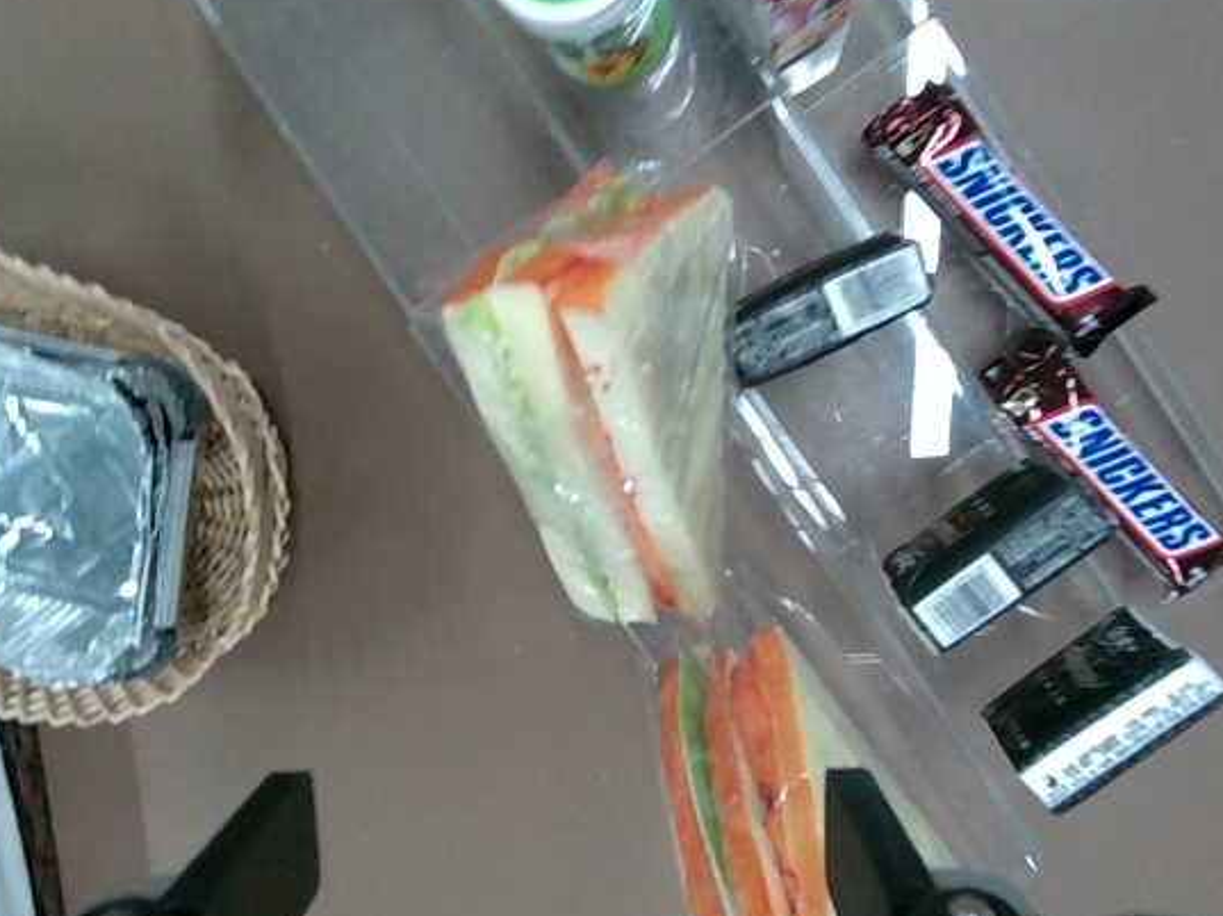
How far back from the lens is the sandwich seen at column 586, row 326? Use centimetres. A rough figure will do. Answer in JSON.
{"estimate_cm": 19}
Next: overall length of the sandwich seen at column 586, row 326. Use centimetres. A rough figure will do. Answer in JSON.
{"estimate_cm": 14}
